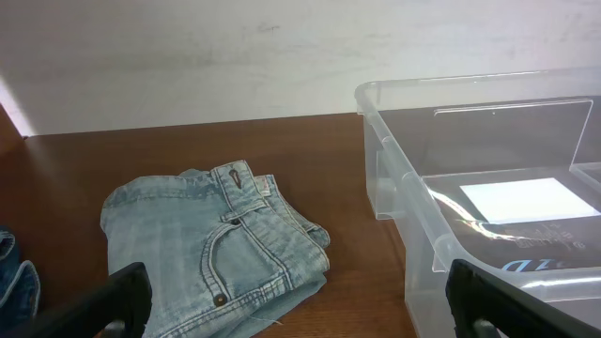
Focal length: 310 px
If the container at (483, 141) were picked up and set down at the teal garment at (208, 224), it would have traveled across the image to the left.
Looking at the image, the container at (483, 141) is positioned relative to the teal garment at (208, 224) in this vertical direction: up.
